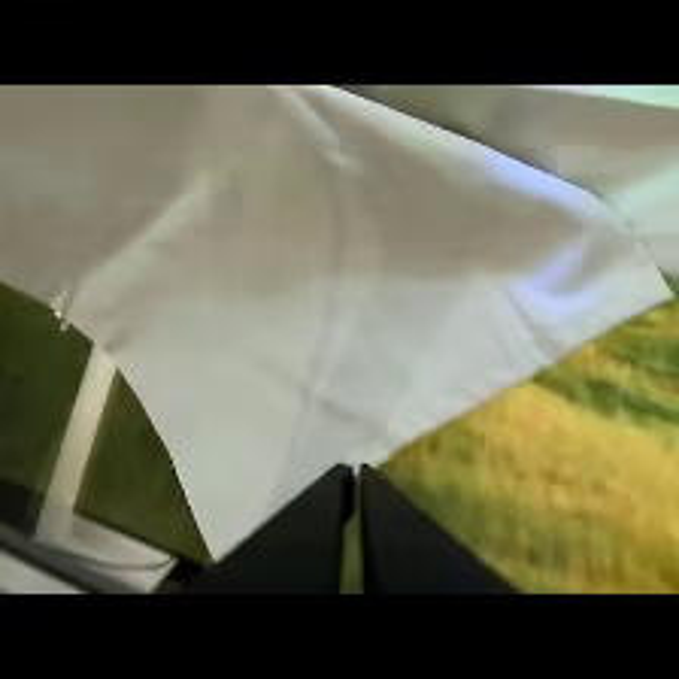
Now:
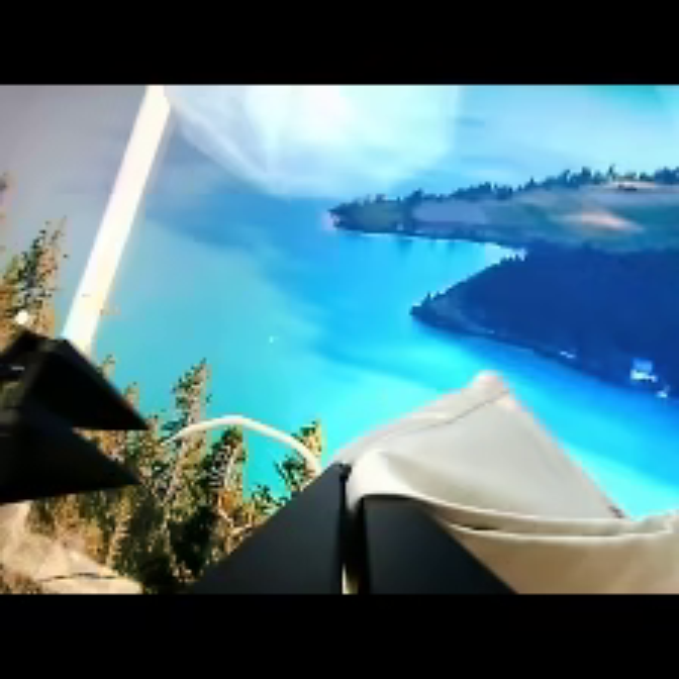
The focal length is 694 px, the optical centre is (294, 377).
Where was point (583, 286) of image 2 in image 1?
out of view
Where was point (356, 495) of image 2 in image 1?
moved
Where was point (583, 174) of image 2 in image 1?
out of view
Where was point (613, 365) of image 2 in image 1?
out of view
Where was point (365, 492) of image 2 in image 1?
moved
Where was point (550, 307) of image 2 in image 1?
out of view
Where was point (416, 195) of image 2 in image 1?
out of view
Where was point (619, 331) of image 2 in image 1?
out of view
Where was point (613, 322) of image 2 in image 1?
out of view
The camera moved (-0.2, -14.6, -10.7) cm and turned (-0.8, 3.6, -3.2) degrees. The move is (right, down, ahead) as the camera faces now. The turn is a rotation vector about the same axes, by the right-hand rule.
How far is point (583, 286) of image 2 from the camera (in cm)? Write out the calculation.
Same point in image 1: out of view, so can't triangulate
Depth: about 47.0 cm
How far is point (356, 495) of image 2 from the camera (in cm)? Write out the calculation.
Same point in image 1: it moved, so can't triangulate
Depth: about 14.5 cm
